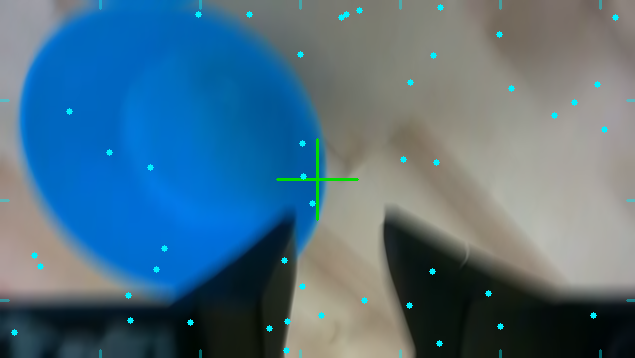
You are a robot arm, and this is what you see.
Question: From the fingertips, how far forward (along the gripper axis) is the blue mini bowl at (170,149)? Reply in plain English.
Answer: The along-axis distance from the fingertips to the blue mini bowl at (170,149) works out to 7.0 centimetres.

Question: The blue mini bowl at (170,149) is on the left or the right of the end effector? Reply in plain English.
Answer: With the gripper as reference, the blue mini bowl at (170,149) sits to the left.

